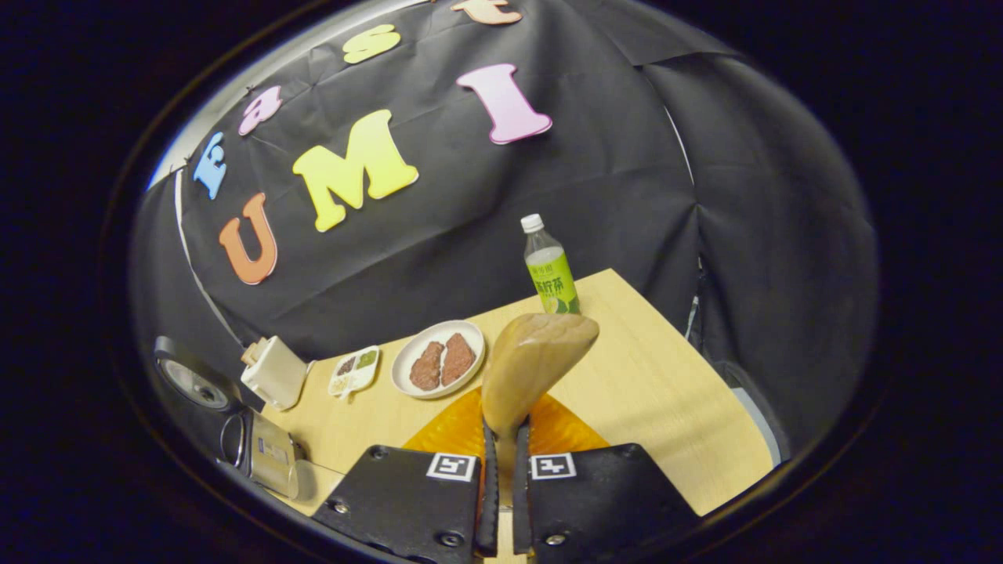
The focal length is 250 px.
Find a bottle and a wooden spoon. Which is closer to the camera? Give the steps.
Bottle: at (552, 270), depth ≈ 35.5 cm
Wooden spoon: at (530, 368), depth ≈ 8.1 cm
Compare the depths: 8.1 < 35.5
Closer: wooden spoon
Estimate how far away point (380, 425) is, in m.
0.343
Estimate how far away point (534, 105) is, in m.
0.475
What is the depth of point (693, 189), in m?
0.552
